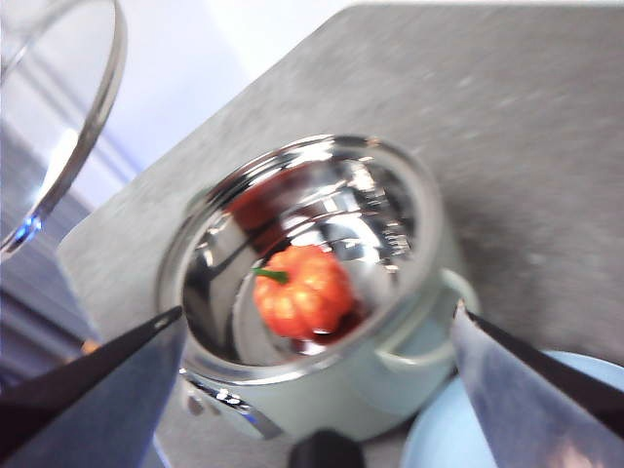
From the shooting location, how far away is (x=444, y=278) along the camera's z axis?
28.3 centimetres

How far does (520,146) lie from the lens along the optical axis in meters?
0.484

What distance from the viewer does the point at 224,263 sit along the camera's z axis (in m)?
0.424

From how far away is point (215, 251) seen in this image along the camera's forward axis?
1.363 feet

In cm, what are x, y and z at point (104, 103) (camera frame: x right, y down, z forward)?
(-13.8, -8.3, 28.4)

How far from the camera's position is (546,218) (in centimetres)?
41.5

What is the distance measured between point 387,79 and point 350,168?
0.349m

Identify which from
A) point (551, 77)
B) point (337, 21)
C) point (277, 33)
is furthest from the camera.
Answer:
point (277, 33)

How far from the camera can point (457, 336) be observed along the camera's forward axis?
4.82 inches

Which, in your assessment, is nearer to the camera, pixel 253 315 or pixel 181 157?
pixel 253 315

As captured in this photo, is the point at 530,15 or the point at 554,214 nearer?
the point at 554,214

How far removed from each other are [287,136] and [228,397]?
48.3cm

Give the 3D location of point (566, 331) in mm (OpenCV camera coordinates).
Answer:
(192, 77, 343)

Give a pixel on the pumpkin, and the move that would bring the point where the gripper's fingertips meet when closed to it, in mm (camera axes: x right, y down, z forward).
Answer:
(303, 291), offset (-12, 19, 205)

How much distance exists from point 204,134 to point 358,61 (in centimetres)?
30.4

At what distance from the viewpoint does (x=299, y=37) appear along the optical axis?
112.9 centimetres

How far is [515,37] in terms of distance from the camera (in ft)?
2.023
